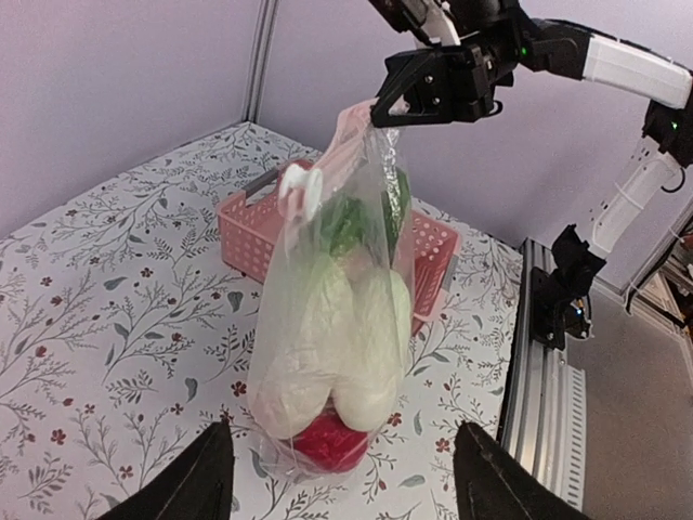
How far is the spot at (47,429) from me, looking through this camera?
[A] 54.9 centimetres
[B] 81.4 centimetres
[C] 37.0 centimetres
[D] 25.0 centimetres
[D]

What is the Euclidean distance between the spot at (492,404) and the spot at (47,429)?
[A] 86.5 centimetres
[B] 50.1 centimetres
[B]

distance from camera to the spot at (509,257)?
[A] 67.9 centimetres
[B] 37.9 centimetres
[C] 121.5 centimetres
[A]

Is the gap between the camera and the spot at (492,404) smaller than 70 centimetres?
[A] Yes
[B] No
[A]

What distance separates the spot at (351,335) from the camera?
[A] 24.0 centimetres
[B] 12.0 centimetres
[A]

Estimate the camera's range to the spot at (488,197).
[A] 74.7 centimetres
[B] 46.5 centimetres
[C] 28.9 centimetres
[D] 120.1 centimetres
[A]

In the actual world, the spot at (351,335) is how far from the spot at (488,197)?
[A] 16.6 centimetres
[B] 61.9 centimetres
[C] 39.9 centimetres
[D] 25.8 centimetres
[B]

